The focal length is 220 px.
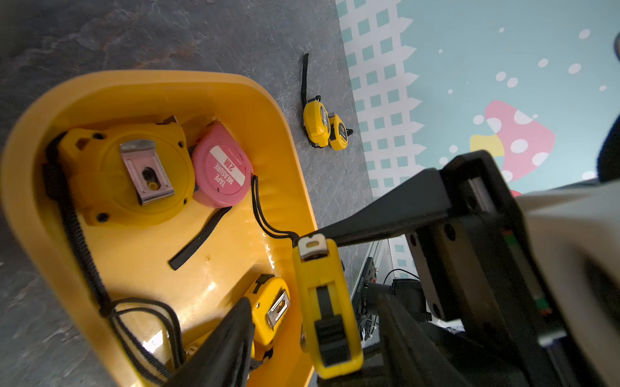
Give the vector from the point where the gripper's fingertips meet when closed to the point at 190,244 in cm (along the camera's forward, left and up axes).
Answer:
(7.9, 9.9, 0.8)

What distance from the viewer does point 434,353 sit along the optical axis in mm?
61

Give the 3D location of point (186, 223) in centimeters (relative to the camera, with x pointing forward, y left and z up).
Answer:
(17.4, 10.2, -2.7)

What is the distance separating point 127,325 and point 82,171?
94 millimetres

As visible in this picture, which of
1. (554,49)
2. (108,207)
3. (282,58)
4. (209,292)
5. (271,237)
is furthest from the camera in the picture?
(554,49)

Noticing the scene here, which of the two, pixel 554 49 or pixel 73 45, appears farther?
pixel 554 49

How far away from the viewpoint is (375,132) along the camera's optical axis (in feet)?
2.149

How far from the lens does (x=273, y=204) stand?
0.231m

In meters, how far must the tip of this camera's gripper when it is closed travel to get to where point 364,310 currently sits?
0.448

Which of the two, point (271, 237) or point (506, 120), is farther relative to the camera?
point (506, 120)

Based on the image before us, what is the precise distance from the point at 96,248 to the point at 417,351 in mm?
172

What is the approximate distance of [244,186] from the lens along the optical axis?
202 millimetres

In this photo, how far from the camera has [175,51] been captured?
181mm

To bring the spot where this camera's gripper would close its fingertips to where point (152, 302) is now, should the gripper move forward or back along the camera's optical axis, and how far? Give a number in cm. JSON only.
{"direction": "forward", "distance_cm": 4.9}

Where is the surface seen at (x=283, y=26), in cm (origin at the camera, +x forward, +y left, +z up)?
(32.2, 4.4, 22.5)

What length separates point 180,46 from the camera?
185 mm

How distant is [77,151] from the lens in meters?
0.107

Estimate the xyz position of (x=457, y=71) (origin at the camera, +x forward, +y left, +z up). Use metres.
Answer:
(0.525, -0.350, 0.264)

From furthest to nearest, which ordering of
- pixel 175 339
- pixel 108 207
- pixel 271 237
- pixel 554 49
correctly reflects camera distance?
1. pixel 554 49
2. pixel 271 237
3. pixel 175 339
4. pixel 108 207

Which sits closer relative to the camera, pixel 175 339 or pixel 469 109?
pixel 175 339

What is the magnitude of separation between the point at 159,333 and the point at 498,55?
2.380ft

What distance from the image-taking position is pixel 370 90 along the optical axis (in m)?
0.622

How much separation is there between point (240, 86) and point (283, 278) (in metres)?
0.199

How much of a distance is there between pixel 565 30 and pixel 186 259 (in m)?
0.748

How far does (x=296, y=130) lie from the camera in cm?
33.0

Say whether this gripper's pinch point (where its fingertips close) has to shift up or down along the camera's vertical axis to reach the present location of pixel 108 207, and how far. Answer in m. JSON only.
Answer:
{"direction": "up", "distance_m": 0.040}

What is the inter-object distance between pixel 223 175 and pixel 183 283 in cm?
8.5
